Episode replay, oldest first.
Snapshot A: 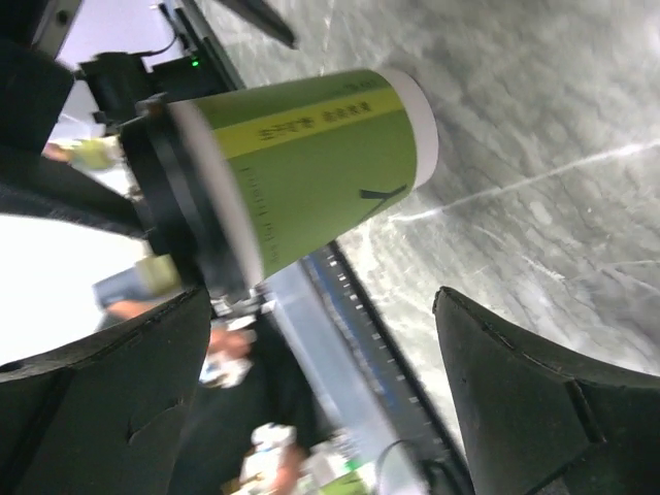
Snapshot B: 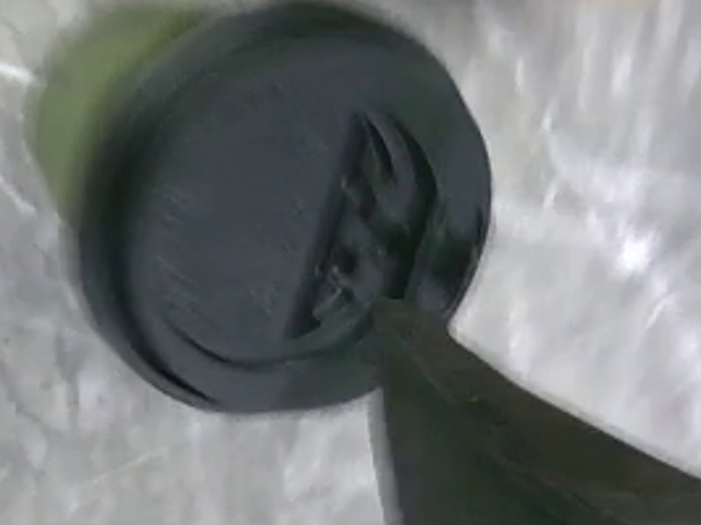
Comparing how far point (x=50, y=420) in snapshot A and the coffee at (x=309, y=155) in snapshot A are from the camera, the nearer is point (x=50, y=420) in snapshot A.
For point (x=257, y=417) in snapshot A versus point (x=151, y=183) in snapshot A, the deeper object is point (x=257, y=417) in snapshot A.
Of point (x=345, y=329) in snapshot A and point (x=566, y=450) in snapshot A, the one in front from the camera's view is point (x=566, y=450) in snapshot A.
